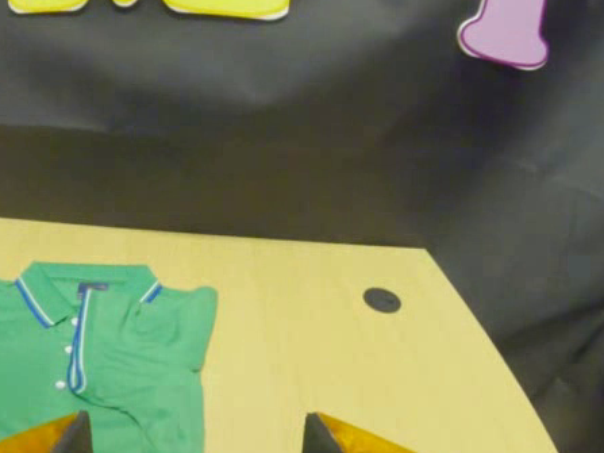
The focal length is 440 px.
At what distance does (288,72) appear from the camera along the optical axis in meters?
0.483

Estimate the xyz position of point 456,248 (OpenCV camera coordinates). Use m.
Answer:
(0.261, 0.039, 0.695)

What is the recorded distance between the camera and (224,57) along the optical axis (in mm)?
463

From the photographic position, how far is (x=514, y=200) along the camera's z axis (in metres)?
0.630

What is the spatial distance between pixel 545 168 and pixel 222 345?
552 millimetres

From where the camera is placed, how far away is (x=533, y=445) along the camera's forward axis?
1.228ft

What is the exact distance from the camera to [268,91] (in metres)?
0.493

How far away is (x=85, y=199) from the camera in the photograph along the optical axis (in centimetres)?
55.6

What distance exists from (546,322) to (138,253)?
698mm

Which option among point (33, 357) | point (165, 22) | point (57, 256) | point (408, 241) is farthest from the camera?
point (408, 241)

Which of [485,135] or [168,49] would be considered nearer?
[168,49]

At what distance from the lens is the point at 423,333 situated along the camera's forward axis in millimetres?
534

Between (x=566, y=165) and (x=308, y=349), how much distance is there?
509 mm

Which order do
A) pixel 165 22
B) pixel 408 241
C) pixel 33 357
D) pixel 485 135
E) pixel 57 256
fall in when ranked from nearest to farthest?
pixel 33 357
pixel 165 22
pixel 57 256
pixel 485 135
pixel 408 241

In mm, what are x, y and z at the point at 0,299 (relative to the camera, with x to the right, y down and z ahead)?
(-338, 96, 399)

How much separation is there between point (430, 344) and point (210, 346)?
0.275 meters

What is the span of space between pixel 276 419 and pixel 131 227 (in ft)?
1.297

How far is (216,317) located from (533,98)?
544mm

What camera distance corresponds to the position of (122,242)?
575 millimetres

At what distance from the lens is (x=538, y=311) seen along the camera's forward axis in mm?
672

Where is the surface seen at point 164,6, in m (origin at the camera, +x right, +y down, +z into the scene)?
(-0.143, -0.289, 0.419)

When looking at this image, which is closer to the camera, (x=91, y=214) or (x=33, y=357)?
(x=33, y=357)

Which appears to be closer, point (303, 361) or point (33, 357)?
point (33, 357)
